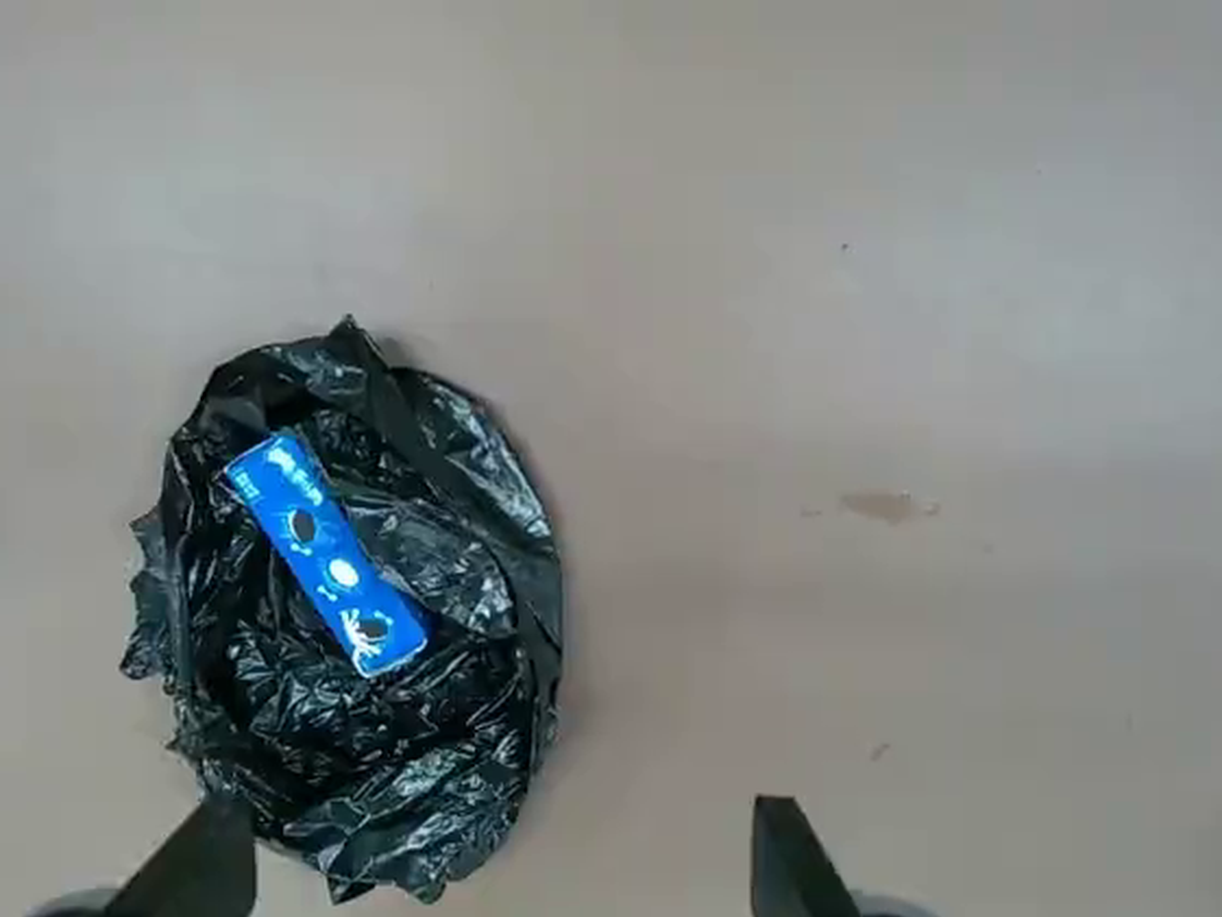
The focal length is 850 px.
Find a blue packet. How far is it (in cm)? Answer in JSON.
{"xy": [377, 626], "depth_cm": 58.7}
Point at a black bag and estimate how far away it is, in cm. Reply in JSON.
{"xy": [390, 778], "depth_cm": 62.9}
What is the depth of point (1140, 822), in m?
0.71
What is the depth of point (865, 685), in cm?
67.4
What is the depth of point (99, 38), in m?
0.56
